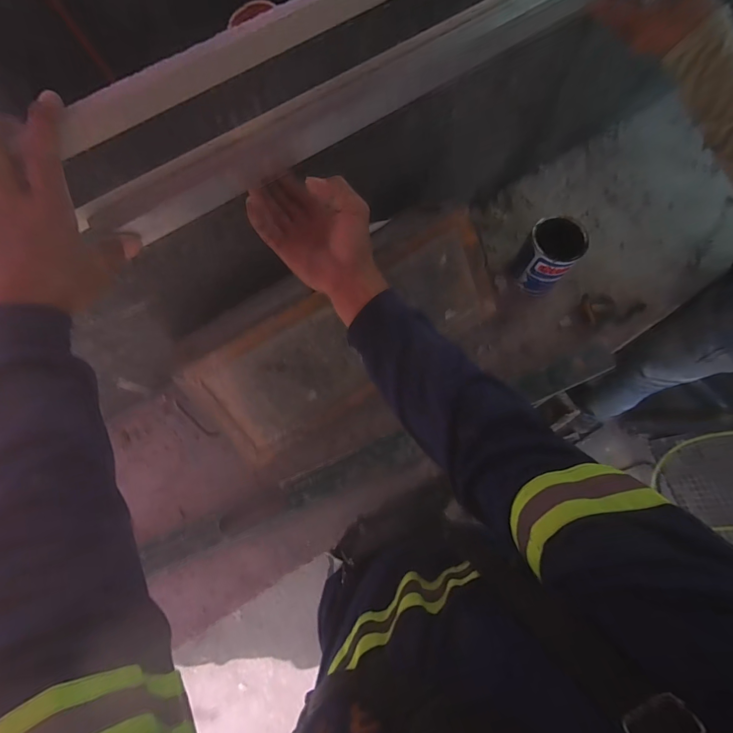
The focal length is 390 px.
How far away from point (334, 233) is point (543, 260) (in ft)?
1.493

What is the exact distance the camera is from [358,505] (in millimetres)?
677

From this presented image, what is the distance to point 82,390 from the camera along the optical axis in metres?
0.320

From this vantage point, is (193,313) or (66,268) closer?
(66,268)

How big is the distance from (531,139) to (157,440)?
0.949m

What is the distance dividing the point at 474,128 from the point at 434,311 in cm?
29.6

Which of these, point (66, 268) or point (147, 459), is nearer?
point (66, 268)

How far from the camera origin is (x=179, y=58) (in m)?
0.326

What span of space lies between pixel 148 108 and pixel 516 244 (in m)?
0.710

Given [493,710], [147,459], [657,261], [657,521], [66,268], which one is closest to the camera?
[493,710]

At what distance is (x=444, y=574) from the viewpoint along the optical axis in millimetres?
383

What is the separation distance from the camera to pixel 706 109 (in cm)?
52.8

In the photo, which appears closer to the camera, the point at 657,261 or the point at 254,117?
the point at 254,117

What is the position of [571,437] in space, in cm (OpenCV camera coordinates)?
(76.2, 26.4, 143.2)

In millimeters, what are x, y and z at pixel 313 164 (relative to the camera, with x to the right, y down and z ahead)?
(-69, -262, 500)

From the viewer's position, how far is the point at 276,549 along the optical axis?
67.7 cm

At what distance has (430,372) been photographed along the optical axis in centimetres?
38.9

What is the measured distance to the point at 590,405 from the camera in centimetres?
121.2

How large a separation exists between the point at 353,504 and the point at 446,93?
643 millimetres

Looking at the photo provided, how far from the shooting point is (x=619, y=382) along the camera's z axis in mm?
1048

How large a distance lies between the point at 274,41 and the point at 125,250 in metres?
0.242

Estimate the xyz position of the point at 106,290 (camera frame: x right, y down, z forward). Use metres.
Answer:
(-0.318, -0.093, 0.472)

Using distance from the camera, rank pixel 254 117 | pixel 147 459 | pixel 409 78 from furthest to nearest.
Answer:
1. pixel 147 459
2. pixel 409 78
3. pixel 254 117
